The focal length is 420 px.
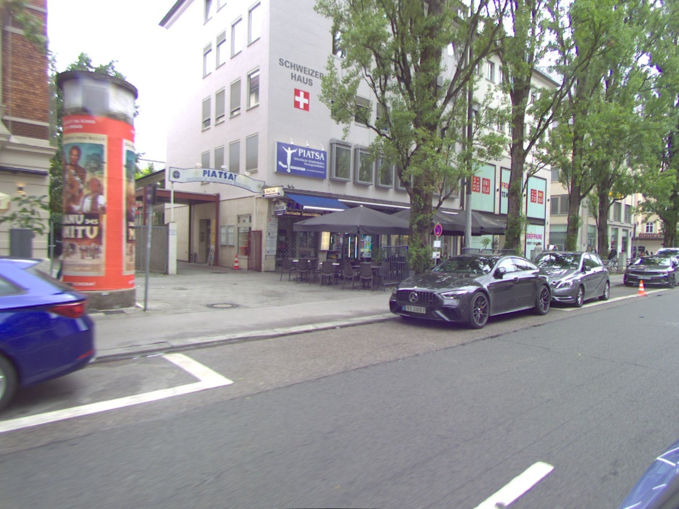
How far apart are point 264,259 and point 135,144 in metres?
10.4

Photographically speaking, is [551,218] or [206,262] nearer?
[206,262]

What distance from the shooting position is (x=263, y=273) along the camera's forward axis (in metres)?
18.4

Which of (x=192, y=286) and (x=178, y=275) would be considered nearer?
(x=192, y=286)

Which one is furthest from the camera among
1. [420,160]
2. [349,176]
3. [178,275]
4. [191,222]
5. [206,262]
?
[191,222]

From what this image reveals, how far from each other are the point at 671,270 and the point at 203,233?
78.4 feet

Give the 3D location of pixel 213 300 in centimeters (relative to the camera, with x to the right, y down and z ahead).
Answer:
(-319, 111, 1059)

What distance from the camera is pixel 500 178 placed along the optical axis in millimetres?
33003

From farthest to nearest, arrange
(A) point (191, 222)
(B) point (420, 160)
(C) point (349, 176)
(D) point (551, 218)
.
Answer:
(D) point (551, 218)
(A) point (191, 222)
(C) point (349, 176)
(B) point (420, 160)

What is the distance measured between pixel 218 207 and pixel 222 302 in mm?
13853

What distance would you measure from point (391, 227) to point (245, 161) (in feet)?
30.1

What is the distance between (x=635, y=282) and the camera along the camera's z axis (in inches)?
789

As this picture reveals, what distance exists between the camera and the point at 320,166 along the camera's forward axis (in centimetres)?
2110

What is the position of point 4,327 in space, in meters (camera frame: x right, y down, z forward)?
(-2.90, 0.60, 3.59)

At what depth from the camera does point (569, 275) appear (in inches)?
457

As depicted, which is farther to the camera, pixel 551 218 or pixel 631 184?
pixel 551 218

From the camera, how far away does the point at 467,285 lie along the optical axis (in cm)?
802

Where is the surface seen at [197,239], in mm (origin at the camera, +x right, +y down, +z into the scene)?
(-8700, -918, 25536)

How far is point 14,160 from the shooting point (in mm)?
13250

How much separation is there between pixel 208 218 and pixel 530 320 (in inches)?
803

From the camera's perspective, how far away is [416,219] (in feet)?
49.8

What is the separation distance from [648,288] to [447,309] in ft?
46.4

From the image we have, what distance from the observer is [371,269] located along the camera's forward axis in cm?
1342
